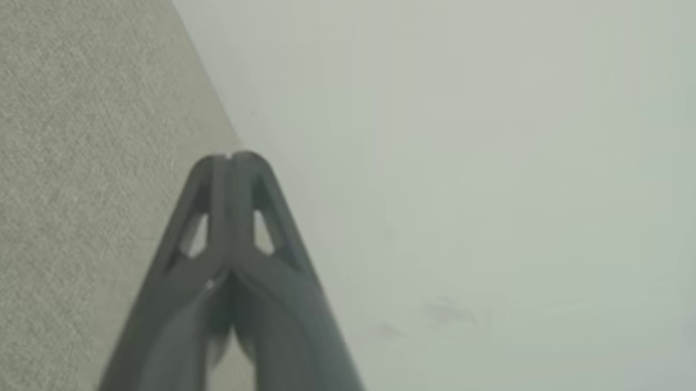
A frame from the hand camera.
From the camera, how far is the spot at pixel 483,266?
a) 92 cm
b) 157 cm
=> a
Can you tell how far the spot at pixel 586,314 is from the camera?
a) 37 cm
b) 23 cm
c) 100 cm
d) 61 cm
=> c
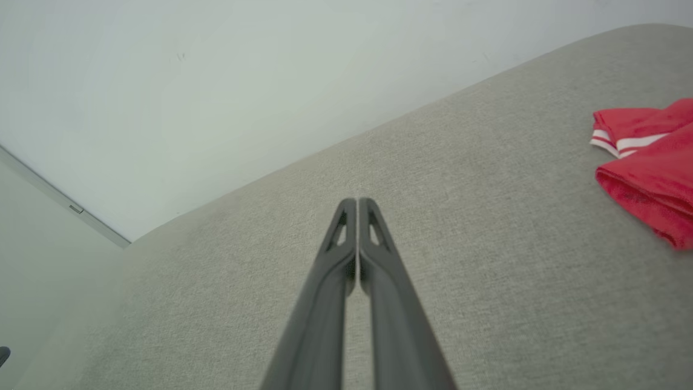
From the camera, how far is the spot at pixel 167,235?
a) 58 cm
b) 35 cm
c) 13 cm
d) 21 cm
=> a
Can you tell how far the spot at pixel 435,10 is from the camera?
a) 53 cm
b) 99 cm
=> a
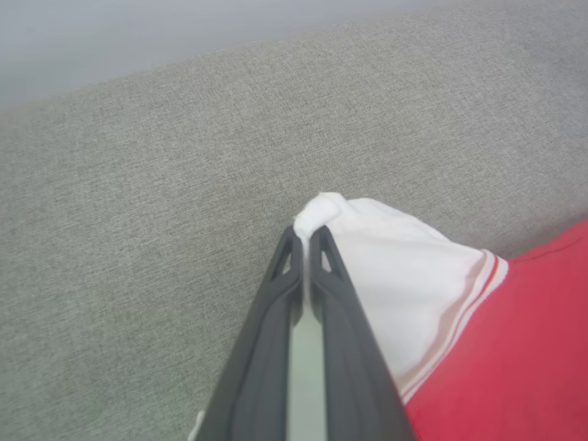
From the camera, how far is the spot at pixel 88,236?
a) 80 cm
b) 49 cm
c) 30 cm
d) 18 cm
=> d
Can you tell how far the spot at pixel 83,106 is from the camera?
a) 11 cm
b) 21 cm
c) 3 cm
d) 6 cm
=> b
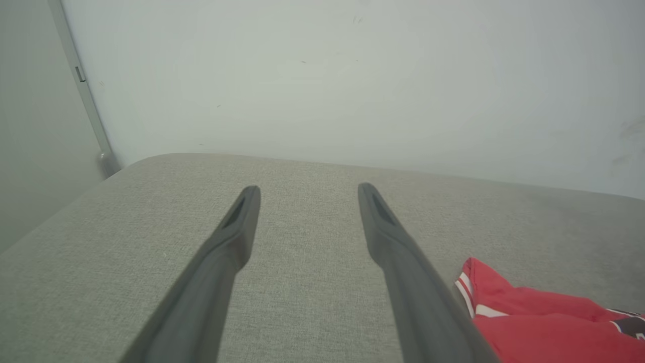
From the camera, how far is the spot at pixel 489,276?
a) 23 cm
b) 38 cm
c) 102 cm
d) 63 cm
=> a
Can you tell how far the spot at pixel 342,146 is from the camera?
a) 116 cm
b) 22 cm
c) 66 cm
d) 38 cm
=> c
